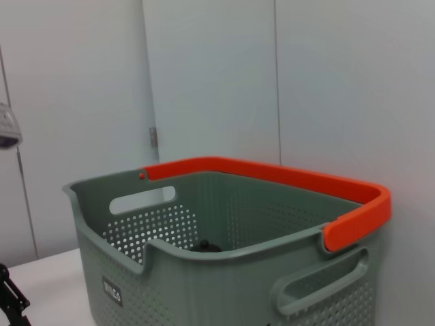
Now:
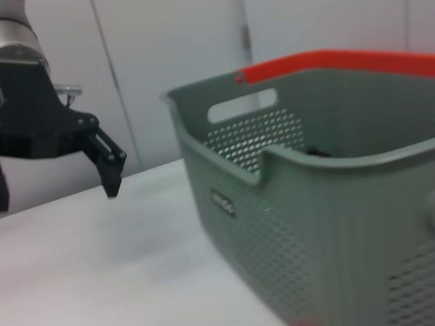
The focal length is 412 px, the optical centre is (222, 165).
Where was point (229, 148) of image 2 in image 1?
[127, 239]
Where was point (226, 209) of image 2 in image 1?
[115, 297]
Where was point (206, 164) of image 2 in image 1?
[100, 254]
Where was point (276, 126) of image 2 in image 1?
[173, 219]
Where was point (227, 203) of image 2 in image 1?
[116, 291]
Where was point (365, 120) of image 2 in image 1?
[248, 218]
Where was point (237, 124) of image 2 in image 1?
[137, 217]
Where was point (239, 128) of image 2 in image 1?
[139, 220]
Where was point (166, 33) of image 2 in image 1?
[77, 127]
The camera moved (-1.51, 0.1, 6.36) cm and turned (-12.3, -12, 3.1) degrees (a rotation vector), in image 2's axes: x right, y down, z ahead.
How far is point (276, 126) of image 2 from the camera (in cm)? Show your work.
Same point in image 1: (173, 219)
Lens distortion: small
Corrected for the turn = (173, 219) rotated by (12.3, 12, -3.1) degrees = (261, 130)
Parallax in x = 261 - 276 = -15 px
Pixels from centre = 261 - 222 = 39 px
Depth = (focal length * move right - pixels from centre * move ahead) / parallax = (412 * (-1.51) - 39 * 6.36) / (-15) = (-622.12 - 248.04) / (-15) = -870.16 / (-15) = 58.0 cm
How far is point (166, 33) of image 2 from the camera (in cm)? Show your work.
Same point in image 1: (77, 127)
Lens distortion: small
Corrected for the turn = (77, 127) rotated by (12.3, 12, -3.1) degrees = (161, 44)
Parallax in y = 44 - 33 = 11 px
Pixels from centre = 44 - 165 = -121 px
Depth = (focal length * move down - pixels from centre * move ahead) / parallax = (412 * 0.1 - (-121) * 6.36) / 11 = (41.2 - (-769.56)) / 11 = 810.76 / 11 = 73.7 cm
